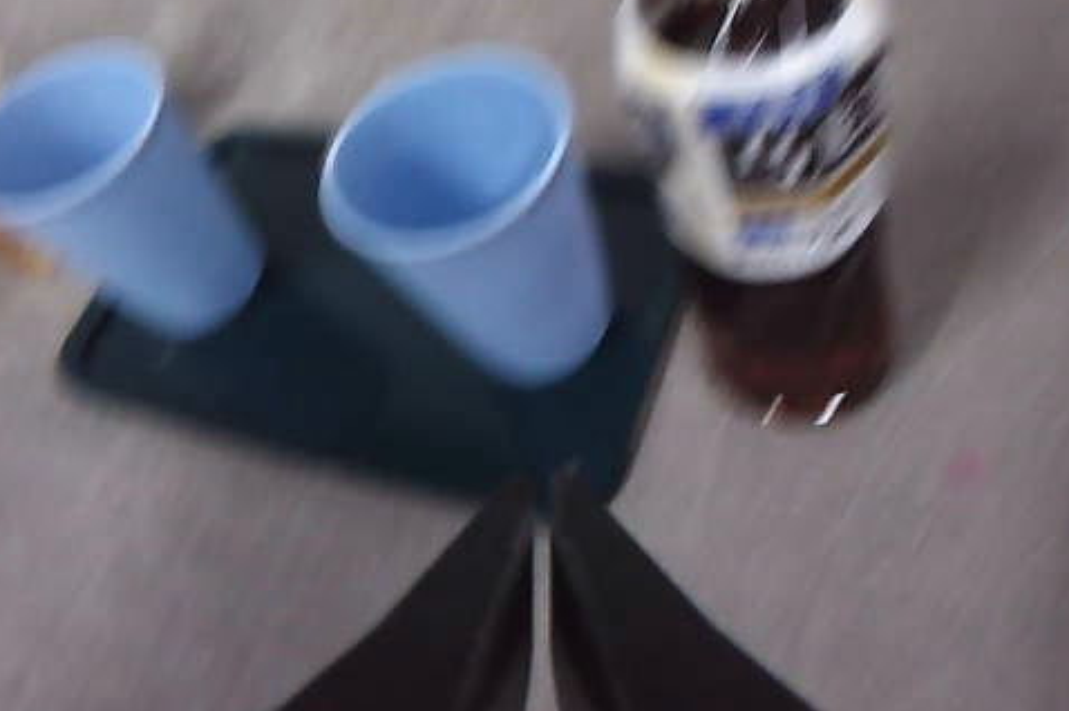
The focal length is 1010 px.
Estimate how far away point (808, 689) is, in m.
0.307
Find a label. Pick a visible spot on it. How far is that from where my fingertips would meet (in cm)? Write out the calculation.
Where the fingertips would meet: pixel (544, 507), depth ~ 12.3 cm
Label: pixel (770, 146), depth ~ 23.4 cm
Forward = object depth - fingertip depth = 23.4 - 12.3 = 11.1 cm
Right of the fingertips ~ 5.3 cm
Down from the fingertips ~ -5.7 cm
Distance = sqrt(forward**2 + right**2 + down**2) = sqrt(11.1**2 + 5.3**2 + (-5.7)**2) = 13.6 cm
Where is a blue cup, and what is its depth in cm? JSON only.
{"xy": [103, 179], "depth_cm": 35.9}
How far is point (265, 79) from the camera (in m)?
0.550
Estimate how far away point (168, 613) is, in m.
0.379
